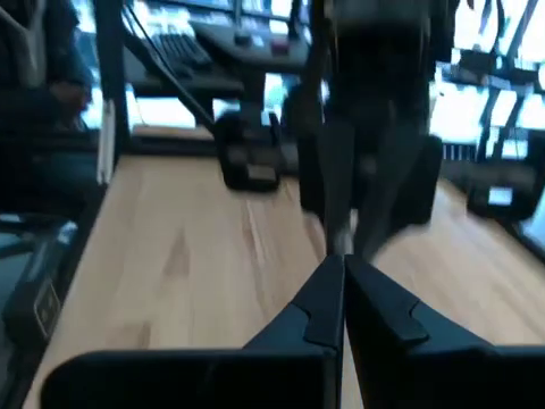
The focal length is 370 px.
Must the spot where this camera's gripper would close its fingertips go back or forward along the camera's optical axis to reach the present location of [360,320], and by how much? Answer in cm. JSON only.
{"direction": "back", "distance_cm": 2.8}

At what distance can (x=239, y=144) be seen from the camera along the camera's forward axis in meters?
0.23

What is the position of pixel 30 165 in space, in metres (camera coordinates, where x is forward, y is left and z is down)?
(1.120, 0.688, -0.112)

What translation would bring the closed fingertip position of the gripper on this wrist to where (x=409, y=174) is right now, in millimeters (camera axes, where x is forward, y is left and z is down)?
(67, -45, -33)

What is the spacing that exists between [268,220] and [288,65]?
0.66m

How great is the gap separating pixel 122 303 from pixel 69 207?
0.88 metres

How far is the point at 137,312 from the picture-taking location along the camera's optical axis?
434 mm

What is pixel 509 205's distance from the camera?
0.19 m

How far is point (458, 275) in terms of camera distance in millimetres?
551

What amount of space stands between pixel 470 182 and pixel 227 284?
14.09 inches

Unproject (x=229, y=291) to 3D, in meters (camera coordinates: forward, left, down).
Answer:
(0.477, 0.053, 0.111)

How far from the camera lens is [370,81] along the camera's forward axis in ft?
0.64

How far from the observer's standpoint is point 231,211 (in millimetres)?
634

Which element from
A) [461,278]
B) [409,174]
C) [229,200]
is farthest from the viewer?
[229,200]

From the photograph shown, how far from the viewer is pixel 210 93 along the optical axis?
1.08 m

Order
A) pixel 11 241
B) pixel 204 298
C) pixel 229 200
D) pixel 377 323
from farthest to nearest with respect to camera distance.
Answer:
pixel 11 241 → pixel 229 200 → pixel 204 298 → pixel 377 323

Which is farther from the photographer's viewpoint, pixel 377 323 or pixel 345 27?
pixel 345 27

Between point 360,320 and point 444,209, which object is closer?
point 360,320

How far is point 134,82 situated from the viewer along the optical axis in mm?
1005

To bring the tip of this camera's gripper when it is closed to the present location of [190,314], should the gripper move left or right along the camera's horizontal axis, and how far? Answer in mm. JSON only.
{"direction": "left", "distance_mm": 117}

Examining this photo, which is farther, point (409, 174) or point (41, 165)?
point (41, 165)

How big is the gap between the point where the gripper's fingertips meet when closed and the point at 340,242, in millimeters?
45

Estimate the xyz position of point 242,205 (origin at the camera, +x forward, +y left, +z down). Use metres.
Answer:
(0.656, 0.051, 0.001)

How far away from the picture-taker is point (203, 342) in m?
0.41

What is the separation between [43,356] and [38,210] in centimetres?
97.6

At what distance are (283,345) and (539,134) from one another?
184 millimetres

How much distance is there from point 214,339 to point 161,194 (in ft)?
1.04
